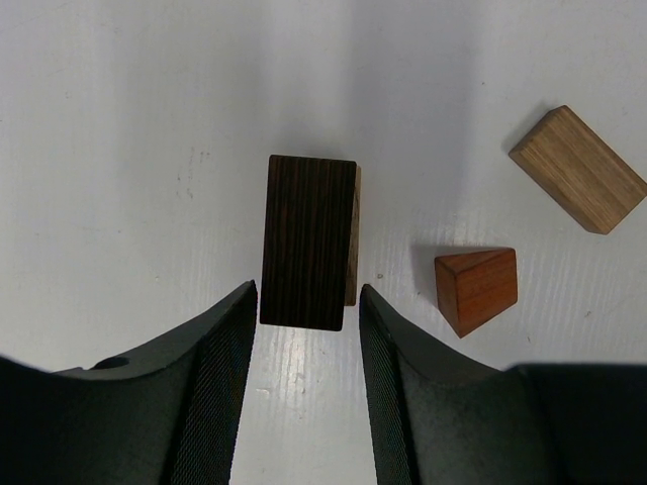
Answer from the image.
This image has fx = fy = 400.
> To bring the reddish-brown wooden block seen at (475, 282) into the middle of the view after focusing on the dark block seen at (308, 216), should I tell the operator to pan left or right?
Right.
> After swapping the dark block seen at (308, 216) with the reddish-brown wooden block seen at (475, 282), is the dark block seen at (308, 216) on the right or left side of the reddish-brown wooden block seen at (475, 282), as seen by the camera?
Right.
